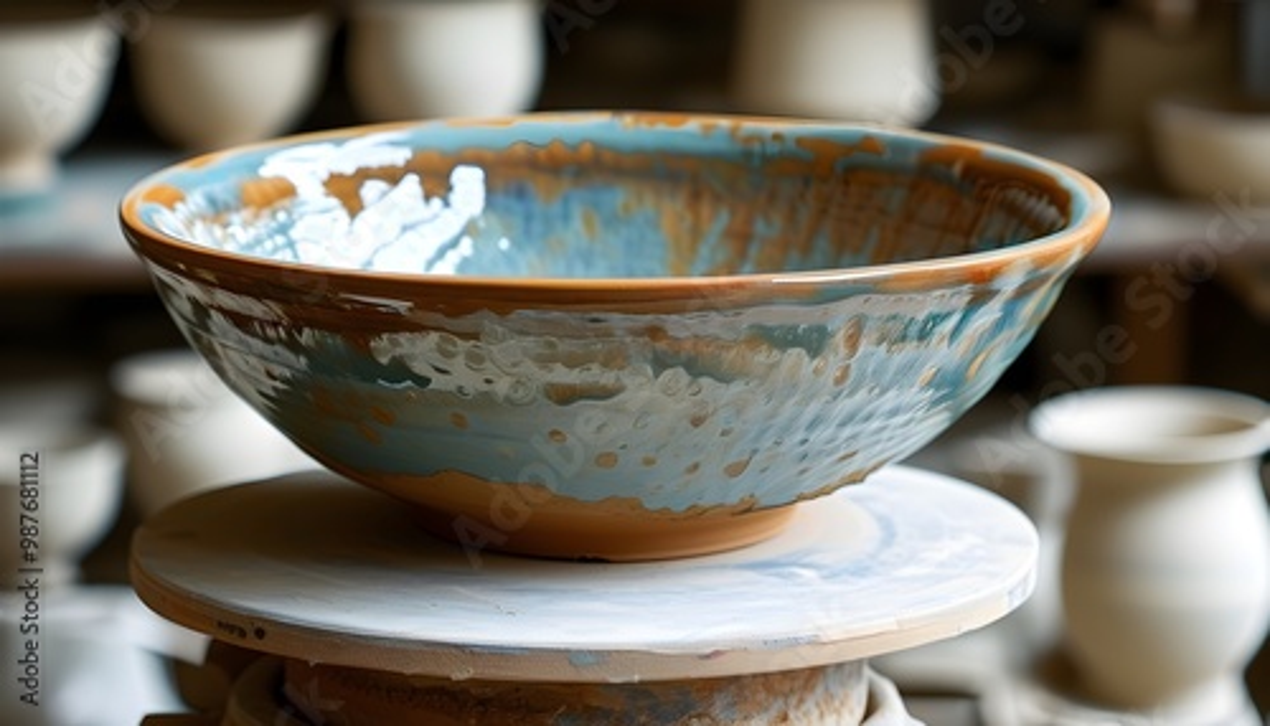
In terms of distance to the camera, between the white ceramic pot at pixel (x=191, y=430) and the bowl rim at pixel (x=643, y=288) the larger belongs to the white ceramic pot.
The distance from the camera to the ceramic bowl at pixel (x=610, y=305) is 88 cm.
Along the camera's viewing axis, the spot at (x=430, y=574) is 96 cm out.
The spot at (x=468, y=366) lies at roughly 90 cm from the camera.
